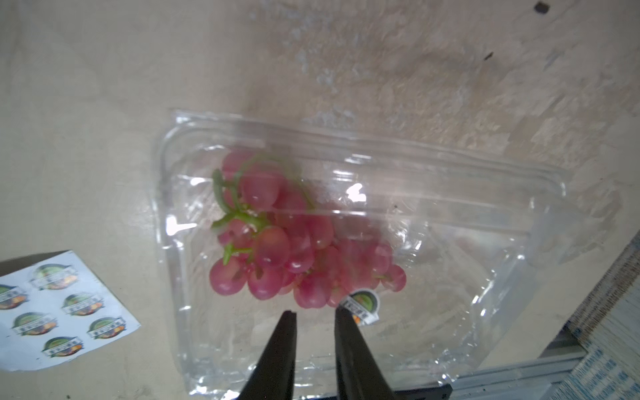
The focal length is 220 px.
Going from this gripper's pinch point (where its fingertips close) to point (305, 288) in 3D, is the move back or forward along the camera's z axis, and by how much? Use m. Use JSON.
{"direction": "forward", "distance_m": 0.037}

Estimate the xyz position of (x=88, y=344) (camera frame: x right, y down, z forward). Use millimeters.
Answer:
(-182, 109, 180)

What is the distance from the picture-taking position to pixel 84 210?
13.4cm

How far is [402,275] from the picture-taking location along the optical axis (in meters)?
0.172

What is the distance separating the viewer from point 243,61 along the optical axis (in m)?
0.114

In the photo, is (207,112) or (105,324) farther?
(105,324)

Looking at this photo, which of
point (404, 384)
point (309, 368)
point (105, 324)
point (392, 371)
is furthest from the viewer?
point (404, 384)

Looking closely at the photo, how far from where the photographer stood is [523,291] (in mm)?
238

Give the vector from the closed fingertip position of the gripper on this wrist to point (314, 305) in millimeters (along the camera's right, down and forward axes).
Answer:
(-2, 9, 39)

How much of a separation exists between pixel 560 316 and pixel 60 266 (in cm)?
48.6

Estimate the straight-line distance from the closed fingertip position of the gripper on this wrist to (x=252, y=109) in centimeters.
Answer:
10.7

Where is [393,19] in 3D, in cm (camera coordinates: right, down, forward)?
(4.0, -8.6, 11.6)

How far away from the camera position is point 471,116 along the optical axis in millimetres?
145

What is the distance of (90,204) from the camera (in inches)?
5.25

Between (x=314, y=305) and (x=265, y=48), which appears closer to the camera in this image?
(x=265, y=48)

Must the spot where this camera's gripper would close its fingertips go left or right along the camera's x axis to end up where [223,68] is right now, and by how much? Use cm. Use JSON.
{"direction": "left", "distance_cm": 4.8}

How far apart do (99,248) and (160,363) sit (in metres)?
0.124

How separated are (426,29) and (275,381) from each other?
0.525ft

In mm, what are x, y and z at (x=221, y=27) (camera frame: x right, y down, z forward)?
(-45, -76, 107)

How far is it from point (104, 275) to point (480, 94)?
273mm

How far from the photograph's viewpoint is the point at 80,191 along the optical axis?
12.9 cm

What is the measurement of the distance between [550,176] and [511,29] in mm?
114

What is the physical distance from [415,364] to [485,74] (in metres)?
0.292

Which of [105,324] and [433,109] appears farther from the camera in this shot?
[105,324]

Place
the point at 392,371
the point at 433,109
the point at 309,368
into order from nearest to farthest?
the point at 433,109, the point at 309,368, the point at 392,371

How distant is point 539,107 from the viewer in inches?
5.87

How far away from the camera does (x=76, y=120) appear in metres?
0.114
